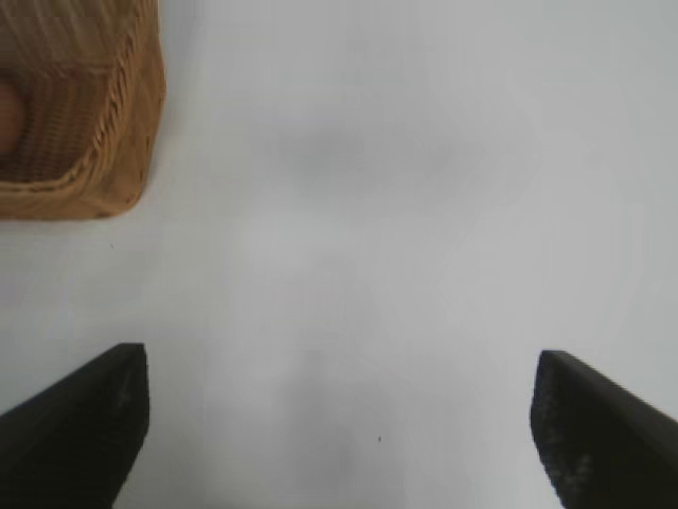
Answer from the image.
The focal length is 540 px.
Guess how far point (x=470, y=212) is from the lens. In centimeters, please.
About 36.9 centimeters.
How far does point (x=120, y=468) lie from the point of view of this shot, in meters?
About 0.108 meters.
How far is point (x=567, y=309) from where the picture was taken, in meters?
About 0.342 meters.
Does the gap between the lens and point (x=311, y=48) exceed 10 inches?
Yes.
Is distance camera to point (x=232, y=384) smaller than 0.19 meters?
No.
